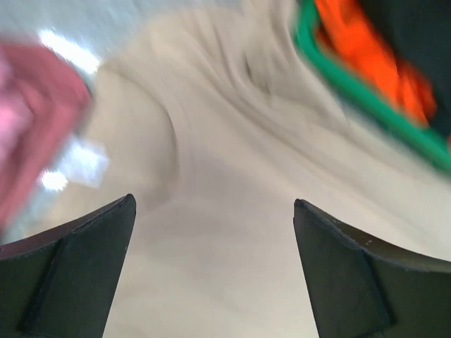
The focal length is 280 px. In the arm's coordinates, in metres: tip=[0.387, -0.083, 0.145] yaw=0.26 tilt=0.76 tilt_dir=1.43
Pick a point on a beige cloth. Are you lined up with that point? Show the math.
Beige cloth: pixel (220, 128)
Where the gripper would land if lowered straight down: (172, 163)
Offset right in the image ≈ 0.049 m
Offset up in the image ≈ 0.033 m
Image right, in the arm's axes = (cos(yaw), sin(yaw)) = (cos(0.26), sin(0.26)) = (0.966, 0.257)
Image up, in the arm's axes = (-sin(yaw), cos(yaw)) = (-0.257, 0.966)
Move = offset right × image right + offset up × image up = 0.049 × (0.966, 0.257) + 0.033 × (-0.257, 0.966) = (0.039, 0.044) m
Target = tip + move = (0.387, -0.083) + (0.039, 0.044) = (0.426, -0.039) m
Length of the move = √(0.039² + 0.044²) = 0.059 m
Lined up (within 0.02 m)? 0.059 ≥ 0.02, so no
